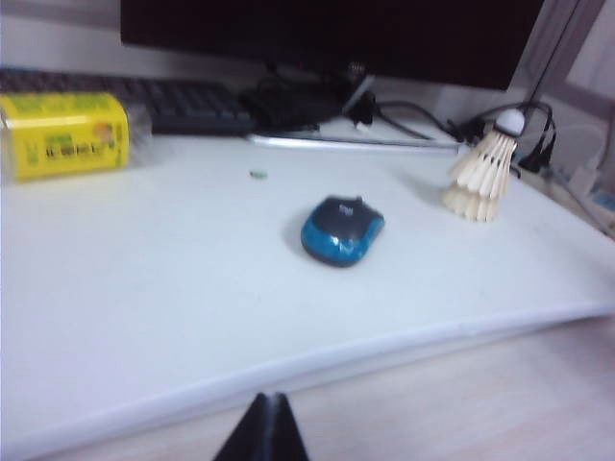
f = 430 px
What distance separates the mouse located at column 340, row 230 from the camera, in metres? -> approx. 0.331 metres
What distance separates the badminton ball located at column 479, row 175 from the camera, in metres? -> approx. 0.451 metres
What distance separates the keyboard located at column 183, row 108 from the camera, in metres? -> approx. 0.473 metres
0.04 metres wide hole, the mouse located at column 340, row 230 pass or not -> no
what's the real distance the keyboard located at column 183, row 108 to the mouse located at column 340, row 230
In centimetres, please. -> approx. 25.3 centimetres
